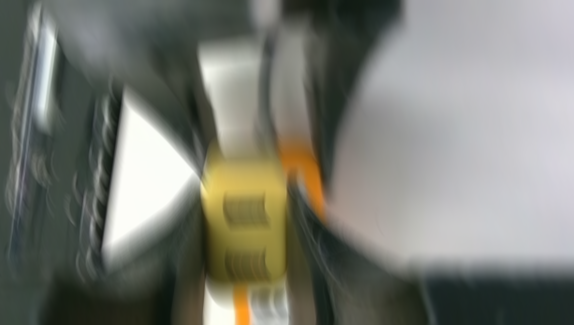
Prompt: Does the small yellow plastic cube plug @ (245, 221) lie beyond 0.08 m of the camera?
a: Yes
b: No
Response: a

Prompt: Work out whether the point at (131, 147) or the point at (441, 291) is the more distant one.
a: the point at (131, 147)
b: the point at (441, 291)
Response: a

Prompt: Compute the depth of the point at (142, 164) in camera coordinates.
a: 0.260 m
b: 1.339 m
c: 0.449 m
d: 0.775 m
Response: a

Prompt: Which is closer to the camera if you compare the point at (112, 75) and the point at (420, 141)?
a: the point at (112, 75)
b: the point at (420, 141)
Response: a

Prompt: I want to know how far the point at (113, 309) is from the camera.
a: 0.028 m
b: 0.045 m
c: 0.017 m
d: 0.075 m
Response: b

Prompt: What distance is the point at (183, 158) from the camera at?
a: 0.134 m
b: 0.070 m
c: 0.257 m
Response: c

